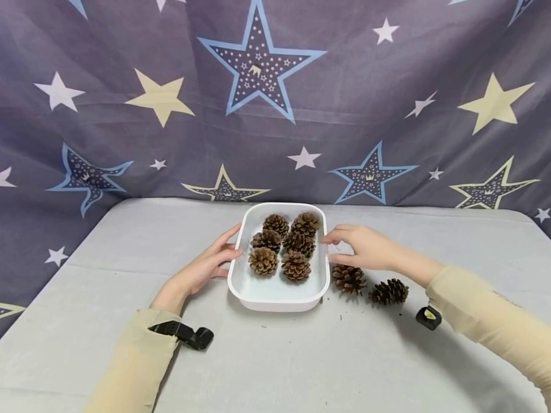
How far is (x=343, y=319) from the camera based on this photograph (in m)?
0.446

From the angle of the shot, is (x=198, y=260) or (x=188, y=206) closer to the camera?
(x=198, y=260)

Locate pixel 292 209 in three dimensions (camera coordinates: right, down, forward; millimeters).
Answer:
(37, 8, 603)

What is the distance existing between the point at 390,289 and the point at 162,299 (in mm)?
353

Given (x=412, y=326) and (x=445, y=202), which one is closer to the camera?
(x=412, y=326)

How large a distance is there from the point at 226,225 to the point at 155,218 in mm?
168

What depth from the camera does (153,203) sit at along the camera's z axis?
0.712 meters

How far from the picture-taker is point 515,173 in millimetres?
554

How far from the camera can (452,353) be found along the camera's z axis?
0.395 meters

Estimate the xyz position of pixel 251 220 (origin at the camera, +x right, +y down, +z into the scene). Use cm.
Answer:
(-4.8, 3.2, 57.5)

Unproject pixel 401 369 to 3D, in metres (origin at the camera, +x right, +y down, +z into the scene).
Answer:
(0.180, 0.260, 0.380)

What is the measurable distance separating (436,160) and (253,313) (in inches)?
19.34

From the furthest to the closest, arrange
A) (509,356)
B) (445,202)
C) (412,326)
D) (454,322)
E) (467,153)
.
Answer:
1. (445,202)
2. (467,153)
3. (412,326)
4. (454,322)
5. (509,356)

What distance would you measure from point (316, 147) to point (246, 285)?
0.304 m

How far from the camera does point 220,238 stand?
506 millimetres

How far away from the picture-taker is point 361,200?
2.164ft

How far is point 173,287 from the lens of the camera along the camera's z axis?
1.407 ft

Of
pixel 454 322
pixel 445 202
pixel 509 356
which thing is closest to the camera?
pixel 509 356

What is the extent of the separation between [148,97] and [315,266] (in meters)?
0.453

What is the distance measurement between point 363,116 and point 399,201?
28.2 cm

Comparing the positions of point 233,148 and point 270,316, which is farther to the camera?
point 233,148

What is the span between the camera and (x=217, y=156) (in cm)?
57.6

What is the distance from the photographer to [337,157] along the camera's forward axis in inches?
21.81
